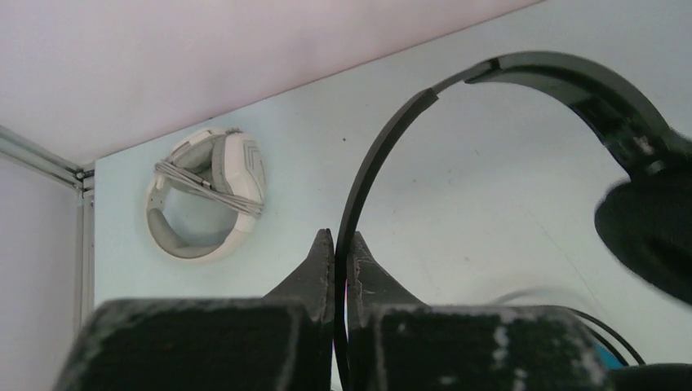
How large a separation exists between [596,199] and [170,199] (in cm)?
64.5

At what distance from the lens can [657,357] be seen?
0.401 m

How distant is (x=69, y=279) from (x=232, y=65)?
45.4 cm

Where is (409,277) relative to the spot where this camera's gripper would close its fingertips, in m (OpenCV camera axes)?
(0.085, 0.093, 0.327)

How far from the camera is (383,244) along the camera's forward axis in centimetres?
49.9

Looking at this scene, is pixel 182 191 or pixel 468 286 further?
pixel 182 191

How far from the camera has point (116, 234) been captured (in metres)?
0.572

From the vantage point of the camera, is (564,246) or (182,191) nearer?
(564,246)

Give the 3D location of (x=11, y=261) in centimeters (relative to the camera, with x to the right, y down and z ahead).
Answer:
(-49.3, 9.6, 50.8)

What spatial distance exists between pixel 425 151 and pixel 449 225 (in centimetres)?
12.3

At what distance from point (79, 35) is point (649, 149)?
1.945ft

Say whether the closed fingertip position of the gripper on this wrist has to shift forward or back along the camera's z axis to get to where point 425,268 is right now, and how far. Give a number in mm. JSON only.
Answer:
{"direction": "forward", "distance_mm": 328}

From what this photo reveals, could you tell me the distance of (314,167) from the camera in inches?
22.18

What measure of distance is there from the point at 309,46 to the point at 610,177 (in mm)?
489

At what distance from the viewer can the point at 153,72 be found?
1.733 feet

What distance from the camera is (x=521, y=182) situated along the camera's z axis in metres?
0.503

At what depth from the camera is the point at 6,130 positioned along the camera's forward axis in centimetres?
54.0

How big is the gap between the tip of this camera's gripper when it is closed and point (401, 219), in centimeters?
36.9

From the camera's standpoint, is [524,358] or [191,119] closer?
[524,358]

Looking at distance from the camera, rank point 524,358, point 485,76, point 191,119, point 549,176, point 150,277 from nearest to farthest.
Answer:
point 524,358 → point 485,76 → point 549,176 → point 150,277 → point 191,119

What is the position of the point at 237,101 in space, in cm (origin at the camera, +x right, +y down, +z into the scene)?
(-20.0, -17.0, 62.8)

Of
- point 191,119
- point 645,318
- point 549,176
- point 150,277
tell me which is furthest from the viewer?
point 191,119

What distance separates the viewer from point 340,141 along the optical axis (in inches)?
22.63

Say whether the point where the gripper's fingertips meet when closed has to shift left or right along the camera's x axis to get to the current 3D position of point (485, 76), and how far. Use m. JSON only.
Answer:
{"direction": "right", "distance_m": 0.047}

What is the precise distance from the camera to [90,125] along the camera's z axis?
0.578 m

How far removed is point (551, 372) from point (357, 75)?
635 millimetres

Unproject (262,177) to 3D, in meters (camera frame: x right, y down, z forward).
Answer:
(-0.126, -0.027, 0.514)
